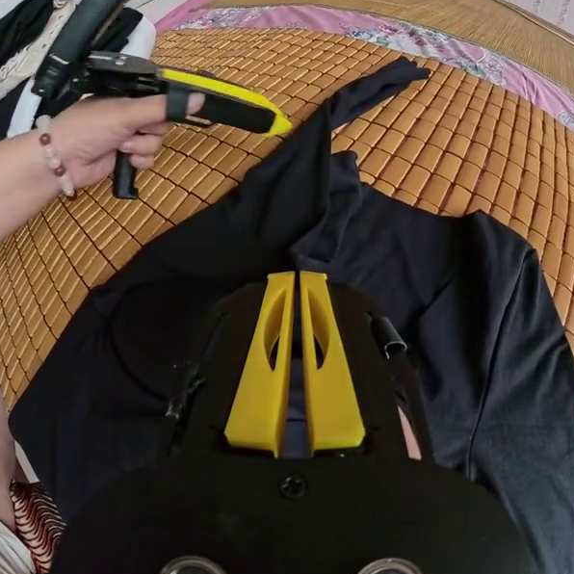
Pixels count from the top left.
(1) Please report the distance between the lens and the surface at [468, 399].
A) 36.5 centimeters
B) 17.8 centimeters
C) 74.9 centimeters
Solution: B)
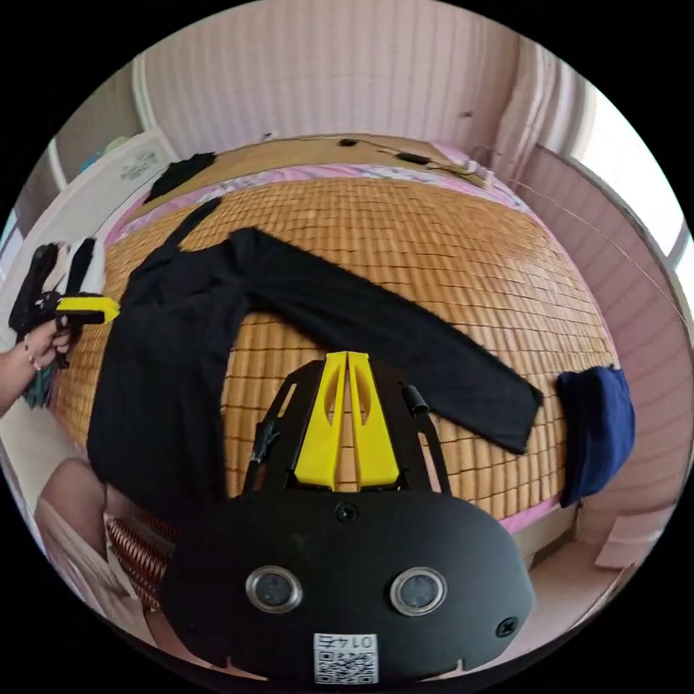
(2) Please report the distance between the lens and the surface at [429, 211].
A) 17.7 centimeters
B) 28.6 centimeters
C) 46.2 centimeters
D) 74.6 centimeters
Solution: C)
